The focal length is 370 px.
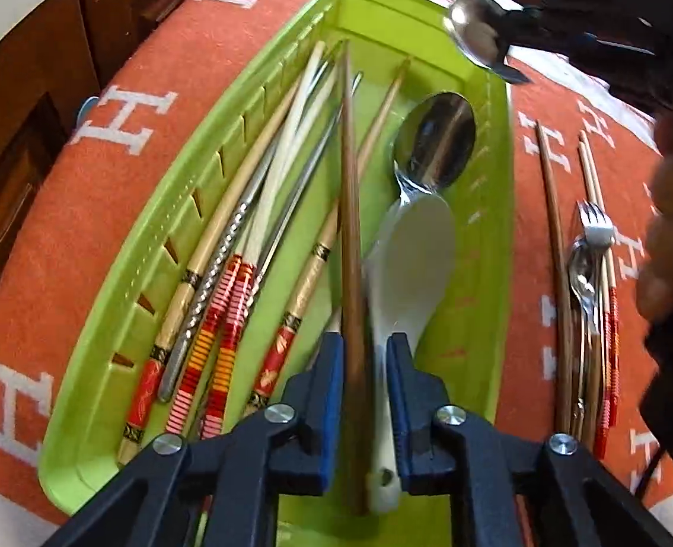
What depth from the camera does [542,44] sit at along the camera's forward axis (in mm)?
136

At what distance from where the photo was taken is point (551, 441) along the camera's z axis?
0.066m

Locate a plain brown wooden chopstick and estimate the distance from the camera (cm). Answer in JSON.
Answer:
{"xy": [351, 231], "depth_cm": 14.6}

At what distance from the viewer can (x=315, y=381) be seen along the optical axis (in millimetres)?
97

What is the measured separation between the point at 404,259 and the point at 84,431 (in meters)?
0.126

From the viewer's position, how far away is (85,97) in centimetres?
20.4

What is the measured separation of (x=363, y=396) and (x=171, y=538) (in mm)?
84

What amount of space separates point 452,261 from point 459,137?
0.065 metres

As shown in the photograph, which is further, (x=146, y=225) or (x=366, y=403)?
(x=366, y=403)

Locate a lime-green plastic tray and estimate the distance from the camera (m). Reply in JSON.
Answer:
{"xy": [82, 385], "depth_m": 0.077}

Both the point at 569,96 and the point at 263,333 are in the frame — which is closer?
the point at 263,333

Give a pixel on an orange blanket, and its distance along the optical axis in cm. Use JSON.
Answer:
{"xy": [82, 184], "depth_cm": 13.6}

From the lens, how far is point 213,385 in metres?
0.115

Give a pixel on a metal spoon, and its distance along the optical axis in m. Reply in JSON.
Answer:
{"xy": [434, 148], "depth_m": 0.163}

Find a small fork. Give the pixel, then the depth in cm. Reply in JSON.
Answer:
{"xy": [595, 225], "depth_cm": 18.2}

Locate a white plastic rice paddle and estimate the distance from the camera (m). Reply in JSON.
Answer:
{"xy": [408, 261], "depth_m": 0.138}

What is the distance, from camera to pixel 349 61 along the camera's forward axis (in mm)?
189

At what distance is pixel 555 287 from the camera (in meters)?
0.180

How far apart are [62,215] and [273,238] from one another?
0.330 feet

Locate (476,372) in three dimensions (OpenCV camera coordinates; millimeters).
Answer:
(45, 32, 109)

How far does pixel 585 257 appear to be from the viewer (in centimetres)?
18.0

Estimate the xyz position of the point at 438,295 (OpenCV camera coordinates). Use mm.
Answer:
(41, 9, 144)

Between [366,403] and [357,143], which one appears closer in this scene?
[366,403]
